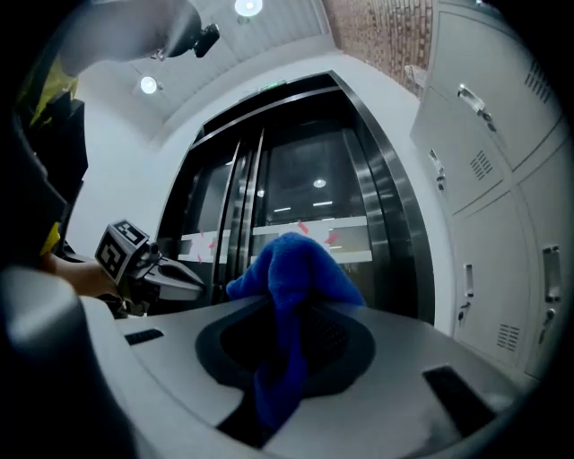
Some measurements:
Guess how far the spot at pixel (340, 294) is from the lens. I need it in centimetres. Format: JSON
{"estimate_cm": 8.1}

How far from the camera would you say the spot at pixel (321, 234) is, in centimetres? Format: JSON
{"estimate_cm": 74.4}

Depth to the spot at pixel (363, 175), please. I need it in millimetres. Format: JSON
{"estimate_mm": 743}

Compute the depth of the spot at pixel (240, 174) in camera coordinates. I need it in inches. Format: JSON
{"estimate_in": 43.0}

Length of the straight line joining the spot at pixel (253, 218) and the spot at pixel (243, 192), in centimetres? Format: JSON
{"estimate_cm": 25.5}

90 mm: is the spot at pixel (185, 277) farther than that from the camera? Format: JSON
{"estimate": true}

